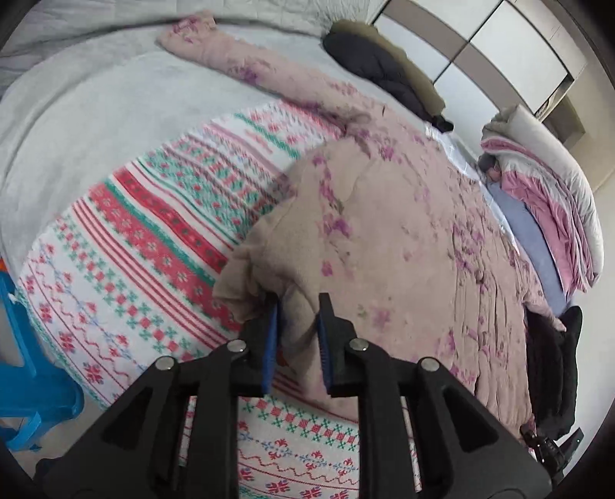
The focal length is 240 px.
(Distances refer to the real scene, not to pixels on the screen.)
- Tell me the distance between the spot at (475, 111) and the spot at (333, 345).
- ~234.9 centimetres
- Tell me the distance between the spot at (208, 58) and the spot at (201, 178).
- ~29.1 centimetres
- Tell me the distance between the spot at (256, 198) and the spot at (178, 399).
- ~16.4 centimetres
- Is the spot at (256, 198) or is the spot at (120, 364) the farther one from the camera?
- the spot at (256, 198)
- camera to the spot at (333, 345) distance pls
- ~8.0 centimetres
